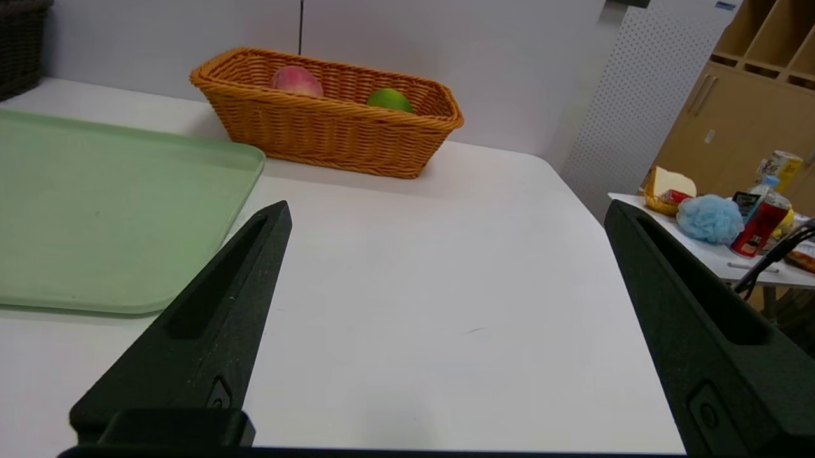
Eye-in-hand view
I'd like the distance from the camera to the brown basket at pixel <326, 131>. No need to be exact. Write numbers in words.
Four hundred fifty-five millimetres.
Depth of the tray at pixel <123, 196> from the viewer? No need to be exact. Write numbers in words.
Three hundred sixty-two millimetres.
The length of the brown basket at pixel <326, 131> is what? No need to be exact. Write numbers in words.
Two hundred fifty-eight millimetres.
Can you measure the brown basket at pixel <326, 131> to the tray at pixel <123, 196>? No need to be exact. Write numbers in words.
Two hundred three millimetres.
